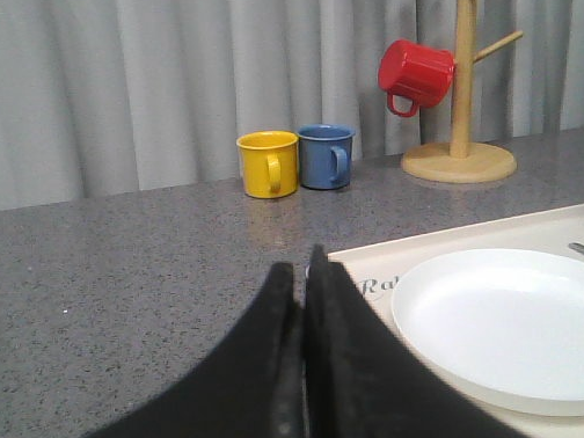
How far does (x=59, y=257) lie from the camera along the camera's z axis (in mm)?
587

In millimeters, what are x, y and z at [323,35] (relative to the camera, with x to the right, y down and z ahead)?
(43, -248, 749)

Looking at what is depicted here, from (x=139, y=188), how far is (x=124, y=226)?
12.6 centimetres

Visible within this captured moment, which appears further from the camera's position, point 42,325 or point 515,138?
point 515,138

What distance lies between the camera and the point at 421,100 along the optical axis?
696 mm

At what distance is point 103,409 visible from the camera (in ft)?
1.227

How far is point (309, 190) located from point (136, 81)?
0.257 meters

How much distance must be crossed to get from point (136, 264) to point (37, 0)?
1.115 ft

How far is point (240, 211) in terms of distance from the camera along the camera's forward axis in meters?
0.673

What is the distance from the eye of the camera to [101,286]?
0.524 m

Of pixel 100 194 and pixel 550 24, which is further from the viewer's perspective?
pixel 550 24

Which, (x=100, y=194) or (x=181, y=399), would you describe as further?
(x=100, y=194)

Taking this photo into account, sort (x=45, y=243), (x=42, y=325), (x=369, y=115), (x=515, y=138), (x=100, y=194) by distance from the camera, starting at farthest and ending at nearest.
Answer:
(x=515, y=138) > (x=369, y=115) > (x=100, y=194) > (x=45, y=243) > (x=42, y=325)

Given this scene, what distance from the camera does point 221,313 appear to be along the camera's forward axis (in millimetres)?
466

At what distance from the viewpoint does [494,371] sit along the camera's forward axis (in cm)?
37.3

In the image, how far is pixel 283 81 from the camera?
30.03 inches

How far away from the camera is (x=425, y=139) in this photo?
0.855 meters

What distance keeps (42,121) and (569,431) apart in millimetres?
636

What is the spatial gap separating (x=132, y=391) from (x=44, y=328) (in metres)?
0.124

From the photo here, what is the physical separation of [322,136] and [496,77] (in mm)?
314

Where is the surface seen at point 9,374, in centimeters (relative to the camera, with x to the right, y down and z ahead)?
(-19.5, 10.7, 41.4)

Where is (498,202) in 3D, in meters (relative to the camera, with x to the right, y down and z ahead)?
(0.237, -0.019, 0.647)

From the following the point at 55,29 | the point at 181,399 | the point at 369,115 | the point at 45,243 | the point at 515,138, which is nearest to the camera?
the point at 181,399
